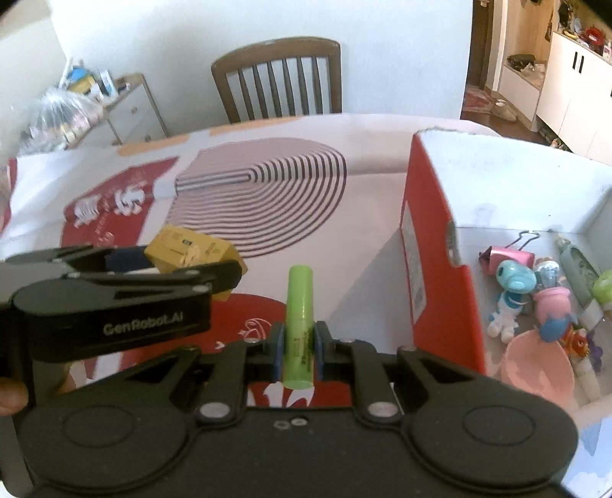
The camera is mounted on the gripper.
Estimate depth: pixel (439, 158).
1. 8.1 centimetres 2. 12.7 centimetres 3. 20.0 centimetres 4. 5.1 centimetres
3
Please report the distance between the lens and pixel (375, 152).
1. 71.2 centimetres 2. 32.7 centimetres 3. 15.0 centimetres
2
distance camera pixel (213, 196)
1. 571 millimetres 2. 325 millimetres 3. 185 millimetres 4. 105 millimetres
2
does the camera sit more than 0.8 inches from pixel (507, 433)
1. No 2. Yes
2
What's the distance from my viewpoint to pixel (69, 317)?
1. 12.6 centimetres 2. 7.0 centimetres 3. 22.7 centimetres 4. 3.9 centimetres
2
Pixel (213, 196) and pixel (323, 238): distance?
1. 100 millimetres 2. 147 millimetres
2
